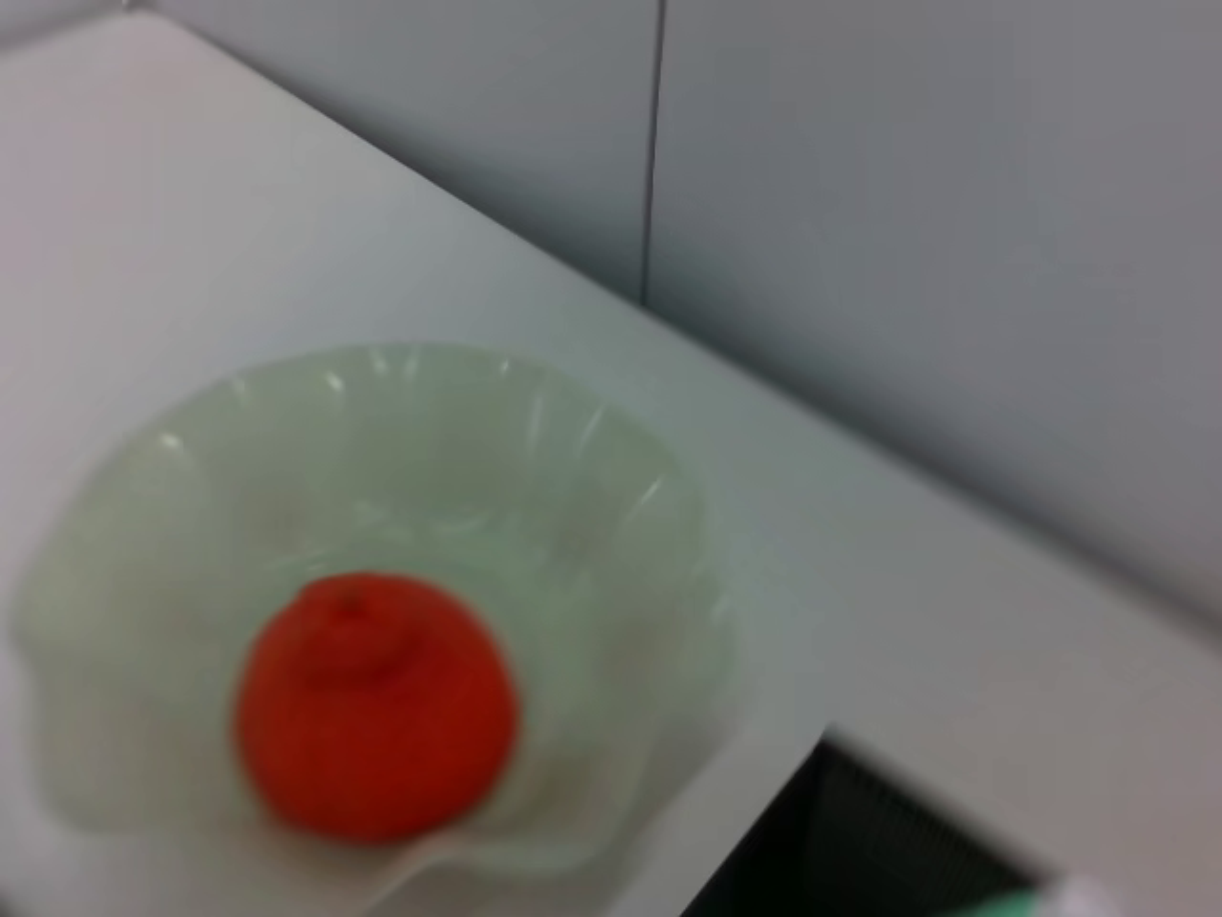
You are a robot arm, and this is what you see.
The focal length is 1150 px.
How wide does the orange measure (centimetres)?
8

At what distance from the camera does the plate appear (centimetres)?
42

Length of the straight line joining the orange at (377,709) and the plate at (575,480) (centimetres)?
12

